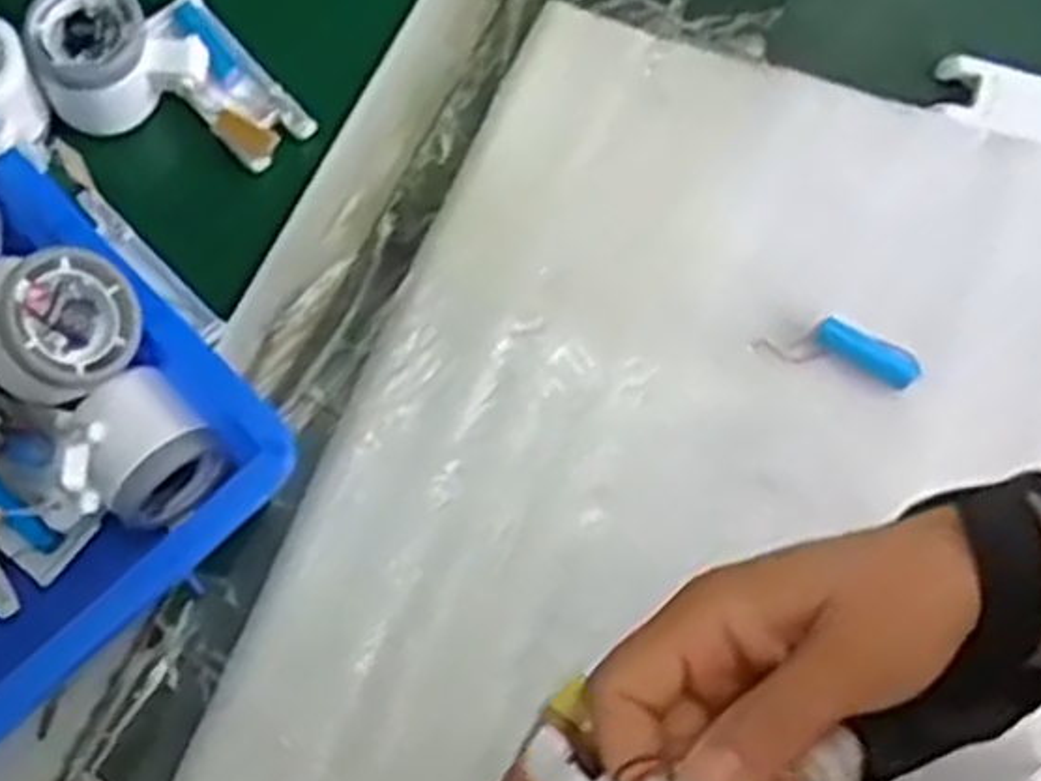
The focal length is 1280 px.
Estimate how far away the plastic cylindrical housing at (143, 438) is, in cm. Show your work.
Opposite edges: (82, 400), (186, 515)
True size: about 6.9 cm
Apparent size = sqrt((186 - 82)^2 + (515 - 400)^2) = 155 px
Depth = focal length * true size / apparent size = 1280 * 6.9 / 155 = 57.0 cm
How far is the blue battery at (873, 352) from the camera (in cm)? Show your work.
Opposite edges: (814, 327), (918, 379)
True size: about 5.5 cm
Apparent size = sqrt((918 - 814)^2 + (379 - 327)^2) = 116 px
Depth = focal length * true size / apparent size = 1280 * 5.5 / 116 = 60.7 cm
